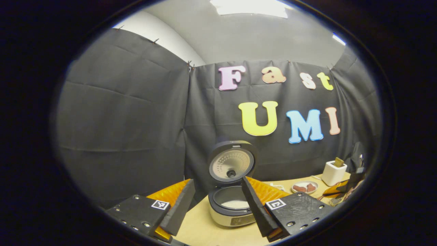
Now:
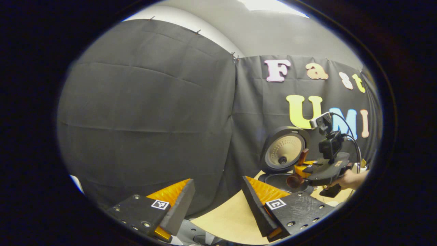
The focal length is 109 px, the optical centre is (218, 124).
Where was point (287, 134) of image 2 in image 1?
[229, 149]
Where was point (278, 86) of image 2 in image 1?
[231, 94]
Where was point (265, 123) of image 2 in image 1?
[217, 133]
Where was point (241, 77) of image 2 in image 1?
[194, 87]
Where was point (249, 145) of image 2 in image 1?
[204, 157]
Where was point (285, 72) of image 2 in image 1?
[239, 79]
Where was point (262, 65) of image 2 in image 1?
[216, 73]
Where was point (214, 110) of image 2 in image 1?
[164, 124]
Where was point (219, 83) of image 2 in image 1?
[169, 96]
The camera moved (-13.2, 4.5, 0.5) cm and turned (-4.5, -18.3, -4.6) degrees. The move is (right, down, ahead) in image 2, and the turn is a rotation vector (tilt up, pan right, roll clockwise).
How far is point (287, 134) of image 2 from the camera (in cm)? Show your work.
Match in image 1: (229, 149)
Lens distortion: too large to triangulate
Depth by eye ≈ 41.9 cm
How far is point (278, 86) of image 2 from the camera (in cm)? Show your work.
Match in image 1: (231, 94)
Lens distortion: too large to triangulate
Depth by eye ≈ 91.6 cm
